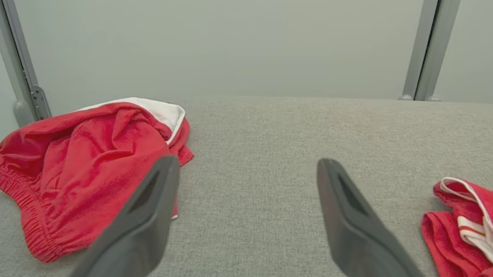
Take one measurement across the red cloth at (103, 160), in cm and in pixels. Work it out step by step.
Physical size ≈ 17.6 cm
Opposite edges: (19, 206), (183, 117)
Size in pixels = √((183 − 19)² + (206 − 117)²) = 187 px
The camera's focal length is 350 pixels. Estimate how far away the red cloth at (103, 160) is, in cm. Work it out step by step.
Distance = focal length × physical size / size in pixels = 350 × 17.6 / 187 = 32.9 cm
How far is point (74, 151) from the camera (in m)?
0.319
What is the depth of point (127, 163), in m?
0.294
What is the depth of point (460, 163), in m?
0.344
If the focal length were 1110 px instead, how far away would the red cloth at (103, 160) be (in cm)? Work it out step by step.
Distance = focal length × physical size / size in pixels = 1110 × 17.6 / 187 = 104.5 cm
